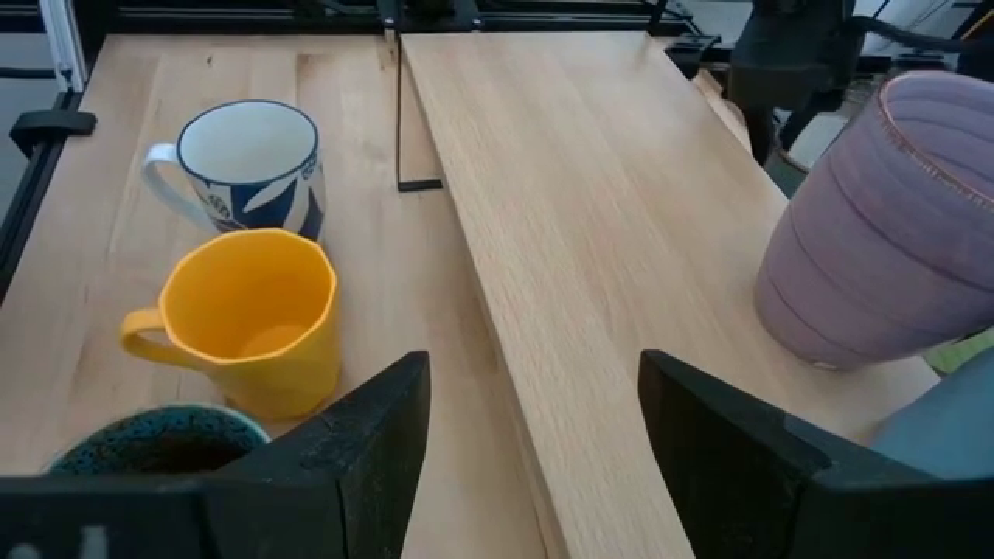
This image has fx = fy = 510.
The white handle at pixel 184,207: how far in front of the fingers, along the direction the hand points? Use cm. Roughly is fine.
roughly 25 centimeters

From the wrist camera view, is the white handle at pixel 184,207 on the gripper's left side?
yep

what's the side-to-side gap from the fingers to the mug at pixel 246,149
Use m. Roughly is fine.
left by 0.18 meters

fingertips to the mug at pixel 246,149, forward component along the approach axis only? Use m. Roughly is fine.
roughly 0.26 meters

